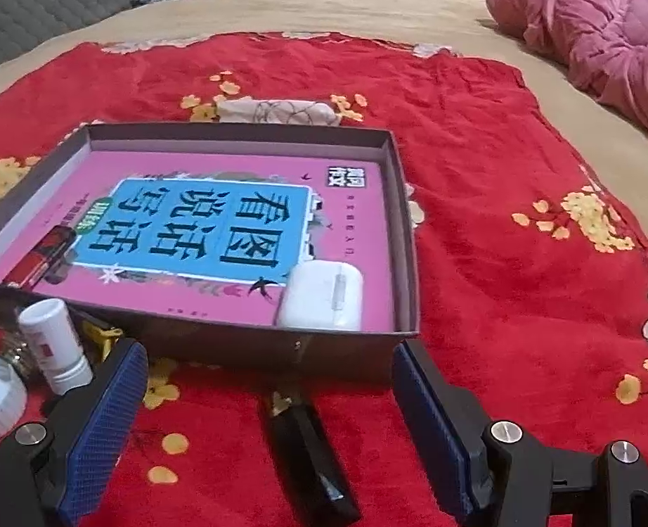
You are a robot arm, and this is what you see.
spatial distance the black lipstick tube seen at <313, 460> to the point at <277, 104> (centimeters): 37.6
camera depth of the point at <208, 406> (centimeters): 21.2
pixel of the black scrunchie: no black scrunchie in this image
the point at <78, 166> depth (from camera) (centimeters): 36.7
